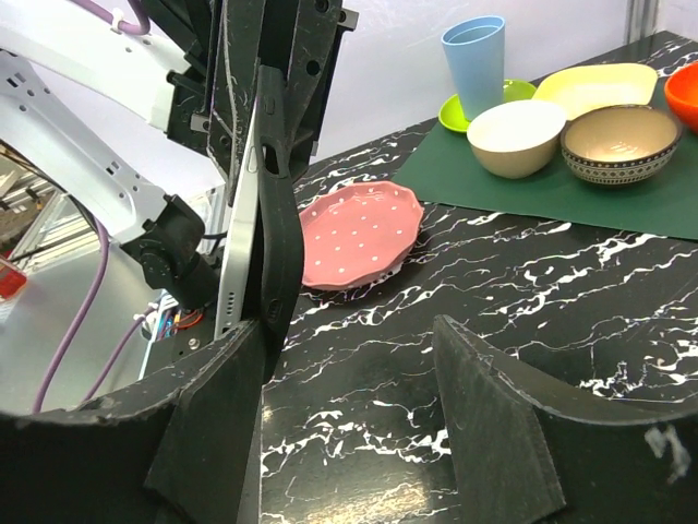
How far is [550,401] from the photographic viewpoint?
7.4cm

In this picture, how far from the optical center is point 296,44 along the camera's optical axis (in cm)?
21.9

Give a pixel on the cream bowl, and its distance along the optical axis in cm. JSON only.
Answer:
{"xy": [514, 138], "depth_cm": 55.8}

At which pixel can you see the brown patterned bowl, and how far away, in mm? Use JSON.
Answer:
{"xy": [611, 142], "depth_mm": 491}

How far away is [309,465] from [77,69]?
15.05 inches

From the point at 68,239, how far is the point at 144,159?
283 millimetres

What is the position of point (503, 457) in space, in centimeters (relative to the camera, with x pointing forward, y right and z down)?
(8.0, 2.8, 3.6)

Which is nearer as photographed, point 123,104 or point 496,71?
point 123,104

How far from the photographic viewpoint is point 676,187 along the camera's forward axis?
45.4cm

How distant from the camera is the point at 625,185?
0.480 meters

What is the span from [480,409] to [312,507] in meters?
0.318

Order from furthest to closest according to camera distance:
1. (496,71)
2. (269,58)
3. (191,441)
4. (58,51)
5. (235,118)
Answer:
1. (496,71)
2. (58,51)
3. (269,58)
4. (235,118)
5. (191,441)

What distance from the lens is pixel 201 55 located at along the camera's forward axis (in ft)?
1.036

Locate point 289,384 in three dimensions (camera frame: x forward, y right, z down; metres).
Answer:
(0.450, -0.067, 0.124)

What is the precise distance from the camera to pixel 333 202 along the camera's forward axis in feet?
2.077

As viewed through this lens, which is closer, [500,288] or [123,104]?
[123,104]

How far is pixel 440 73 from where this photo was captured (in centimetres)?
73.1

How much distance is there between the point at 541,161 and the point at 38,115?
53.2 cm

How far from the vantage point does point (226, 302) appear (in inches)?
4.99
